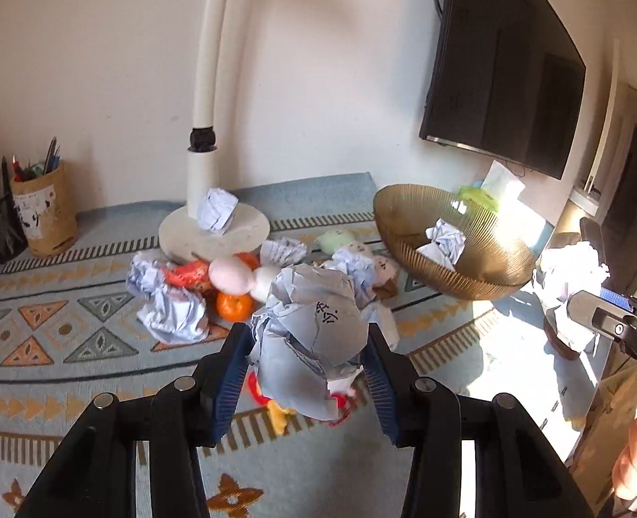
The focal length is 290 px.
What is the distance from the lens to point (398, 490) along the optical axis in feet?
0.52

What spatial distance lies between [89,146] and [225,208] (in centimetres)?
25.5

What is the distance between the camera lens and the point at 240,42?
0.32m

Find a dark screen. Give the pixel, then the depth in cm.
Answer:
[505,63], 39.8 cm

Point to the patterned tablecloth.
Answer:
(52,364)

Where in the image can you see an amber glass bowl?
(482, 266)

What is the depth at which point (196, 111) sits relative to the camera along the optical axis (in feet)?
0.98

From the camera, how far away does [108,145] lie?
0.32 metres

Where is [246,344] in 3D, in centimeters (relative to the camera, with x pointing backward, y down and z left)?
(-10.2, 3.2, 2.7)

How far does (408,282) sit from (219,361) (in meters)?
0.33

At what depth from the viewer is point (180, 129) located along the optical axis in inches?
14.11

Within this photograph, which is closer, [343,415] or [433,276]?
[343,415]

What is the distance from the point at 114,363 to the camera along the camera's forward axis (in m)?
0.20

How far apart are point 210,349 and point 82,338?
143mm

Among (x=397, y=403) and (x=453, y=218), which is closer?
(x=397, y=403)

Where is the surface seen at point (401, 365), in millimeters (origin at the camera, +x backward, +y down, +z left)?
(-87, 35, -28)

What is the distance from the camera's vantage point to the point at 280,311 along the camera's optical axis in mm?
94

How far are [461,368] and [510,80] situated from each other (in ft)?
1.99

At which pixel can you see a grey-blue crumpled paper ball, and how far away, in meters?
(311, 317), 0.092 meters

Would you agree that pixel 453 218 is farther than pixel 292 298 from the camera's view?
Yes

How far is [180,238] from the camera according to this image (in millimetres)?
340
